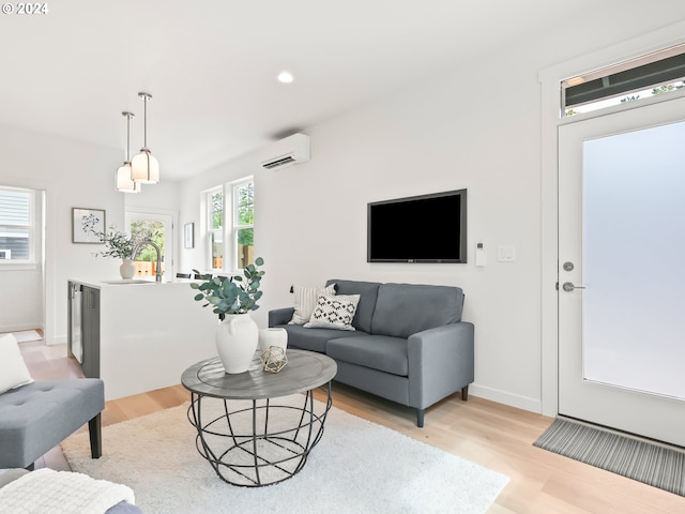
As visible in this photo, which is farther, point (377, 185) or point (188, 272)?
point (188, 272)

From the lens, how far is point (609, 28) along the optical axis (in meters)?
2.39

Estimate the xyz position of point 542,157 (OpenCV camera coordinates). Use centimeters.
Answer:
(141, -70, 266)

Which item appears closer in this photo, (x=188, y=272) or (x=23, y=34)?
(x=23, y=34)

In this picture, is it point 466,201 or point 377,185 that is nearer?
point 466,201

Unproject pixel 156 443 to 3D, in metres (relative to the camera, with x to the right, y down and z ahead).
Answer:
(-1.07, 1.08, 2.17)

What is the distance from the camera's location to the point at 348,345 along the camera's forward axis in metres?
2.81

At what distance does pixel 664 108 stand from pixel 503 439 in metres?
2.17

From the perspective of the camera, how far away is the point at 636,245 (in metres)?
2.29

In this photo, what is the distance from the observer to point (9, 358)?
1841 millimetres

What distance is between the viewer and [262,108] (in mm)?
4023

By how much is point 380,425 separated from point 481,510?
89cm

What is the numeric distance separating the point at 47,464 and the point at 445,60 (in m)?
3.76

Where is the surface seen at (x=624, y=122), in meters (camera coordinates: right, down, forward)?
(1.75, -0.83, 2.33)

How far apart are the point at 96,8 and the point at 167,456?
274cm

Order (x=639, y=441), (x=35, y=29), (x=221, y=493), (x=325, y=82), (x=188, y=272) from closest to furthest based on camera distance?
(x=221, y=493), (x=639, y=441), (x=35, y=29), (x=325, y=82), (x=188, y=272)

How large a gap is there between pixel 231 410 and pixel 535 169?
9.11 feet

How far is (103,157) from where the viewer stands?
17.5 feet

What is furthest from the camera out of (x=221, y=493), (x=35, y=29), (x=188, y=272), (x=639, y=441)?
(x=188, y=272)

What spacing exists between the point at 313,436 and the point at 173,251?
6.21m

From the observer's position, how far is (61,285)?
496 centimetres

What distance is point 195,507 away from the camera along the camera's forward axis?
161cm

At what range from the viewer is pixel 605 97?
2439 millimetres
